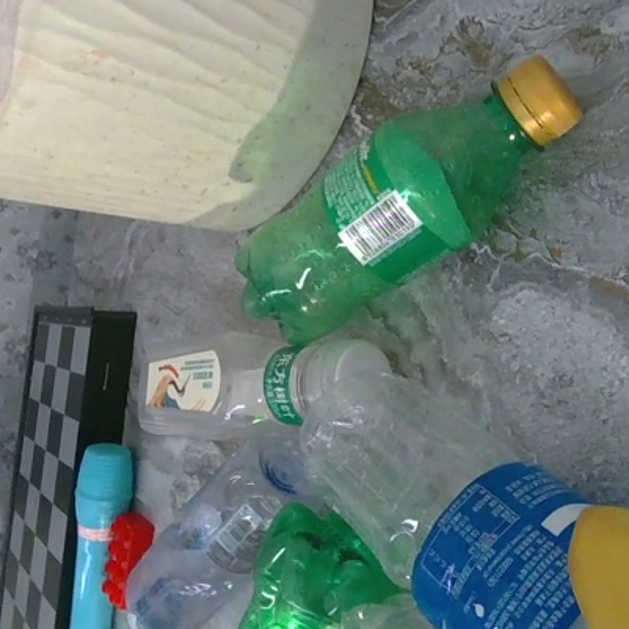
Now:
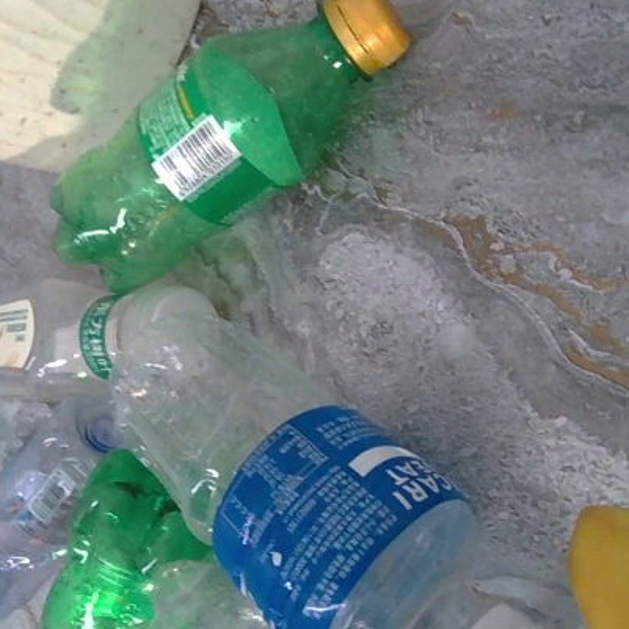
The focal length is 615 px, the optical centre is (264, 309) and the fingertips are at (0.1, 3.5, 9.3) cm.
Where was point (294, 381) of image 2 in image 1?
[475, 438]
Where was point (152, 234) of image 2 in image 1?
[333, 293]
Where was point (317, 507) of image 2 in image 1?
[515, 564]
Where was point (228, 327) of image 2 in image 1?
[405, 384]
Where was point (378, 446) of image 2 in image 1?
[568, 504]
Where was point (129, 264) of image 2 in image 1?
[307, 319]
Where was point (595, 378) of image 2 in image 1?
out of view
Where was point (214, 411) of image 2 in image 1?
[404, 469]
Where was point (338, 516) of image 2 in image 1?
[536, 574]
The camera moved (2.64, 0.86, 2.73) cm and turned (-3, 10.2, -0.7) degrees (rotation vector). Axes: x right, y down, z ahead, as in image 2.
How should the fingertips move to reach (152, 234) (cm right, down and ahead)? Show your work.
Same point in image 1: (333, 293)
Lens distortion: small
Without the rotation = (333, 293) rotated by (3, -10.2, 0.7) degrees = (224, 261)
Shift in x = 224 − 152 = 72 px
Pixels from centre = 224 − 264 = -40 px
Depth = (focal length × move right − pixels from centre × move ahead) / shift = (615 × 2.64 − (-40) × 2.73) / 72 = (1623.6 − (-109.2)) / 72 = 1732.8 / 72 = 24.1 cm
Right of the camera = (x − centre x) × depth / focal length = (152 − 264) × 24.1 / 615 = -4.4 cm
Down from the camera = (y − centre y) × depth / focal length = (234 − 309) × 24.1 / 615 = -2.9 cm
From the fingertips = (right, down, depth) − fingertips = (-4.4, -2.9, 24.1) − (0.1, 3.5, 9.3) = (-4.5, -6.4, 14.8) cm
Between the fingers? no
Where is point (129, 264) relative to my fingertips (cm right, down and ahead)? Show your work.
Same point in image 1: (307, 319)
Lens distortion: small
Without the rotation = (307, 319) rotated by (3, -10.2, 0.7) degrees = (197, 287)
Shift in x = 197 − 129 = 68 px
Pixels from centre = 197 − 264 = -67 px
Depth = (focal length × move right − pixels from centre × move ahead) / shift = (615 × 2.64 − (-67) × 2.73) / 68 = (1623.6 − (-182.91)) / 68 = 1806.51 / 68 = 26.6 cm
Right of the camera = (x − centre x) × depth / focal length = (129 − 264) × 26.6 / 615 = -5.8 cm
Down from the camera = (y − centre y) × depth / focal length = (264 − 309) × 26.6 / 615 = -1.9 cm
From the fingertips = (right, down, depth) − fingertips = (-5.8, -1.9, 26.6) − (0.1, 3.5, 9.3) = (-5.9, -5.4, 17.3) cm
Between the fingers? no
